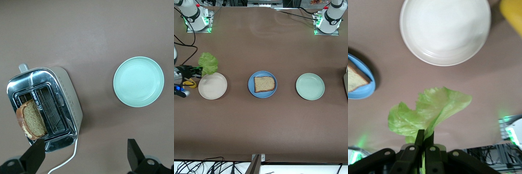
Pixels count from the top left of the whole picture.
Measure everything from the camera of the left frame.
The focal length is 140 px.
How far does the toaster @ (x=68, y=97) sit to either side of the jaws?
7.1 cm left
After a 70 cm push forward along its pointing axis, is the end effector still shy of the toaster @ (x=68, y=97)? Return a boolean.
False
